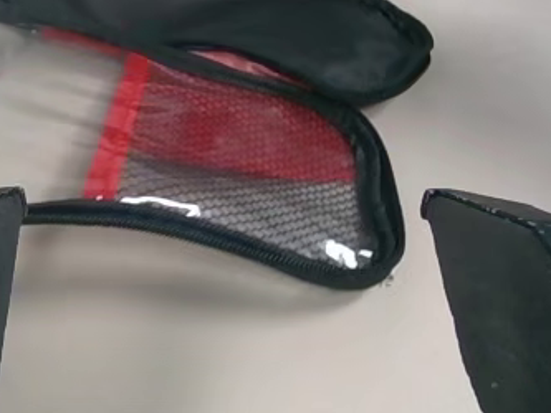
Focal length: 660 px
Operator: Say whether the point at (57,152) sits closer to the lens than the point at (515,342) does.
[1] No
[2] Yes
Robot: 1
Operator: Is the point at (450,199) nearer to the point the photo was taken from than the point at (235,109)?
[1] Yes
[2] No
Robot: 1
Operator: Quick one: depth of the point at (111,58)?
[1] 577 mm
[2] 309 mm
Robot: 2
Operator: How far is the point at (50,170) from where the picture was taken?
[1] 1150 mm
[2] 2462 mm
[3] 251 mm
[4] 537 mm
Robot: 3
